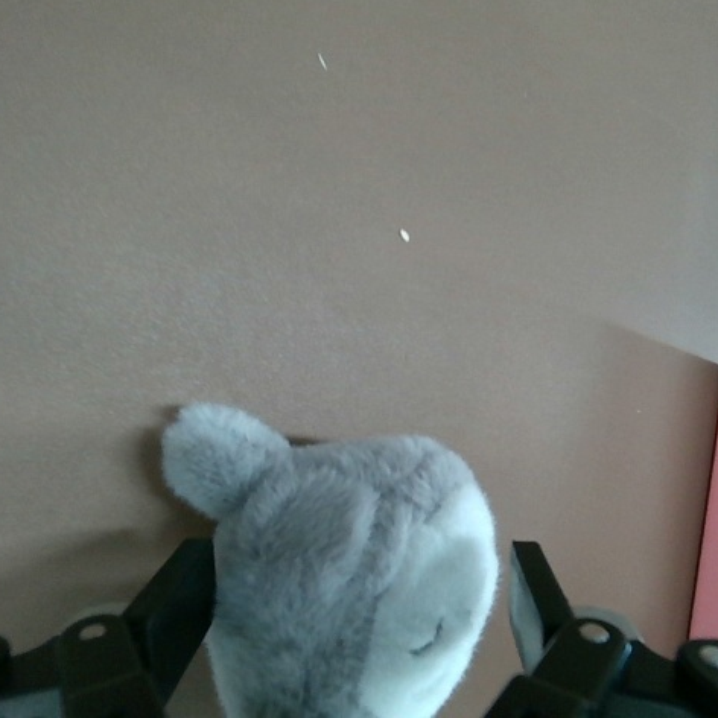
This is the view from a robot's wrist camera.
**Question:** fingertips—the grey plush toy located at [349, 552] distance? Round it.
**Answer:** roughly 3 centimetres

